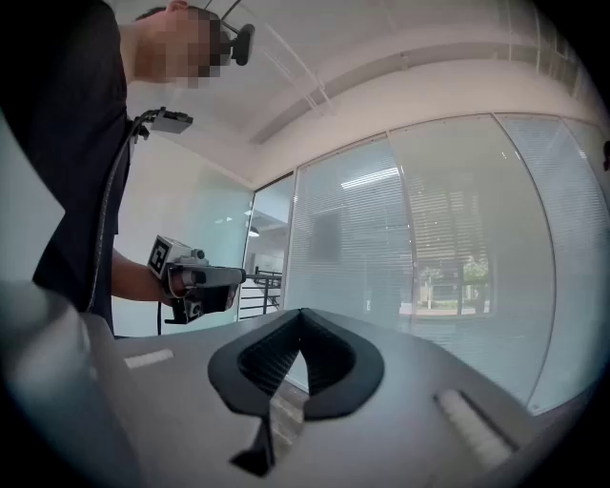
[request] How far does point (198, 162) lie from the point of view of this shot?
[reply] 152.8 centimeters
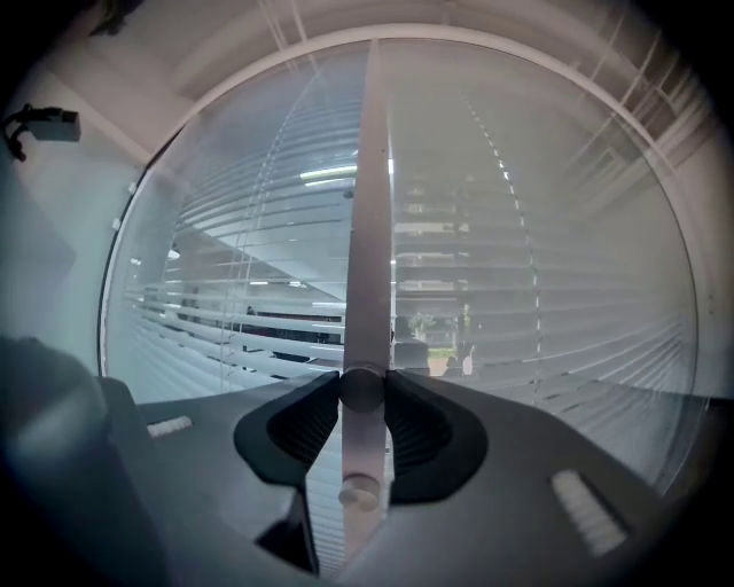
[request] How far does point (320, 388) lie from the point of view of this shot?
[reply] 8.0 centimeters
